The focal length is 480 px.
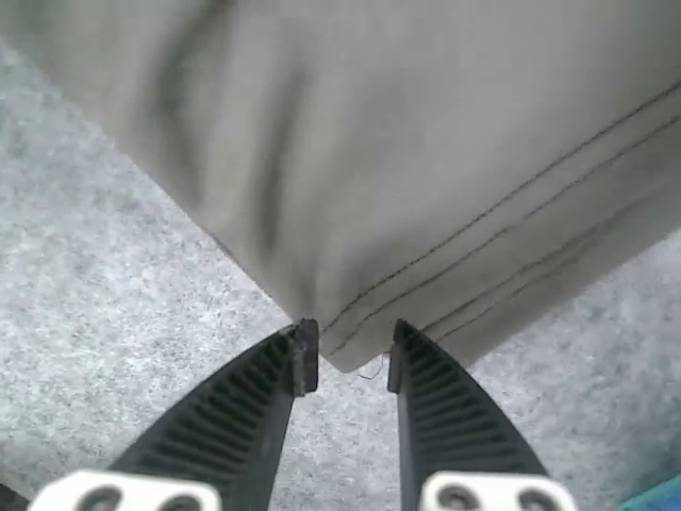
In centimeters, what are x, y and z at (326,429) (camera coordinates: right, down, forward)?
(-0.9, 6.5, 18.1)

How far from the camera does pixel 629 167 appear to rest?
145mm

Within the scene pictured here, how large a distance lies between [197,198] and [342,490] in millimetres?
127

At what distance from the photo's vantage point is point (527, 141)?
14.2 centimetres

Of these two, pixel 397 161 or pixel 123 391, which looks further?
pixel 123 391

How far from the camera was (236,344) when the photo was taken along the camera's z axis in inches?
6.59

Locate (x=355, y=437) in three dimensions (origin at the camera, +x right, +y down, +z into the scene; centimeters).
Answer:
(0.2, 6.9, 18.2)

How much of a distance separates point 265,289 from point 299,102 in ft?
0.198

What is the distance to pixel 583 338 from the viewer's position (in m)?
0.167

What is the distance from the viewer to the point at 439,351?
0.117 metres

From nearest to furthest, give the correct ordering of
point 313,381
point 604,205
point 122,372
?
point 313,381
point 604,205
point 122,372

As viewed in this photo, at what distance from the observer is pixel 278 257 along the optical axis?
6.11 inches

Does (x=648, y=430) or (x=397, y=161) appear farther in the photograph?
(x=648, y=430)

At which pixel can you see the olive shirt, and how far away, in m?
(426, 161), 0.144 m

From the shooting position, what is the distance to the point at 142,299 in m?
0.161

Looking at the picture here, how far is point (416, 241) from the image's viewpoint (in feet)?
0.501

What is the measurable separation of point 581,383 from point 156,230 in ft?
0.512

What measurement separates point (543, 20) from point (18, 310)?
185mm
